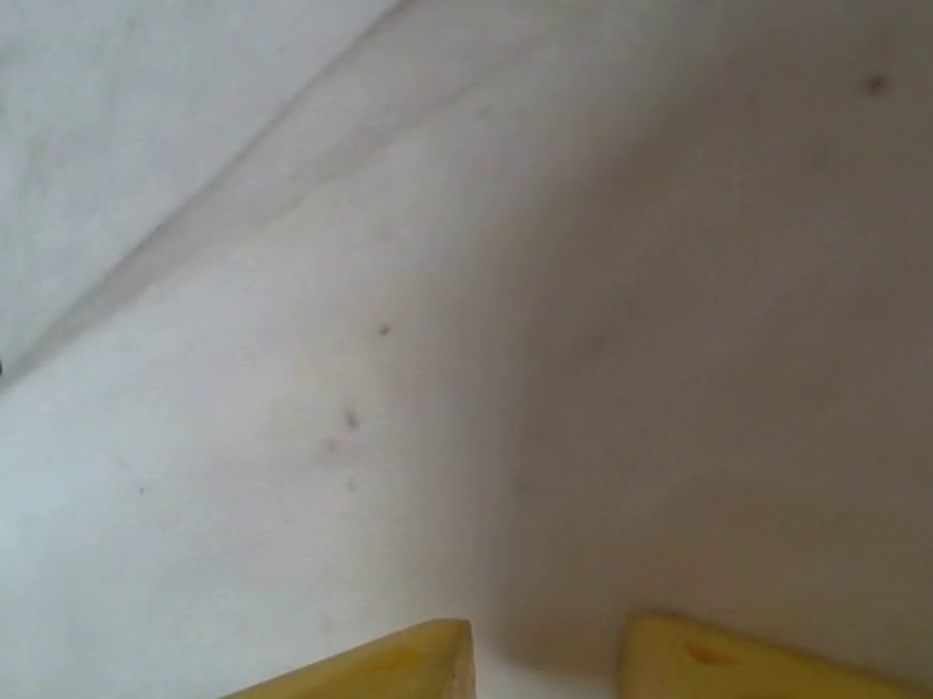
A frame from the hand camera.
Question: Shift the hand to face the white cloth @ x=694, y=240: how much over and up or down, in mm?
Answer: Right 14 mm, then up 47 mm.

Question: In the direction the gripper is pointing, how far off is the white cloth @ x=694, y=240, in mm?
Answer: ~11 mm.

